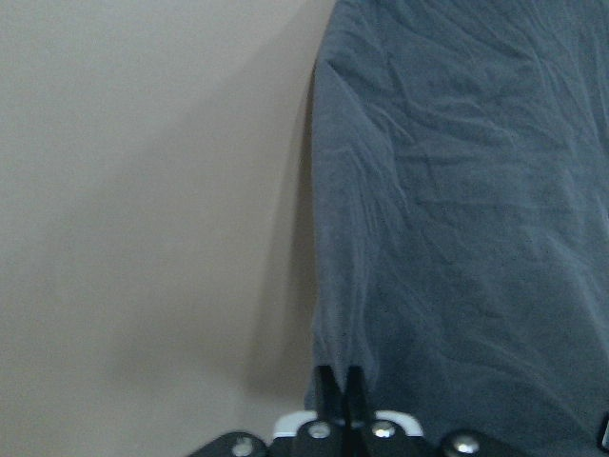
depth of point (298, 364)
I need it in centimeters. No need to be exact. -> 19 cm.
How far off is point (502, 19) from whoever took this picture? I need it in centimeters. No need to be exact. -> 27 cm.
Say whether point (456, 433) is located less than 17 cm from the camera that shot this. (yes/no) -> Yes.
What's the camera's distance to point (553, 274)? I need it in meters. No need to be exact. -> 0.24 m.
